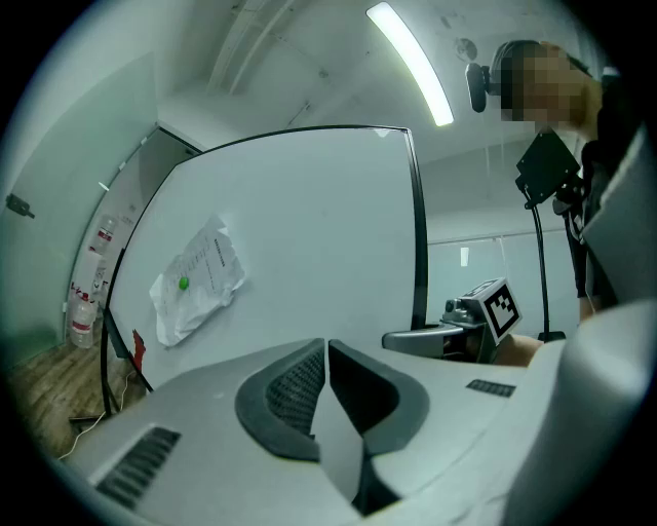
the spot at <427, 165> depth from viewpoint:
2.06 metres
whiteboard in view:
yes
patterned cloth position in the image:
no patterned cloth in view
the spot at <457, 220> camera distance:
1.64 metres
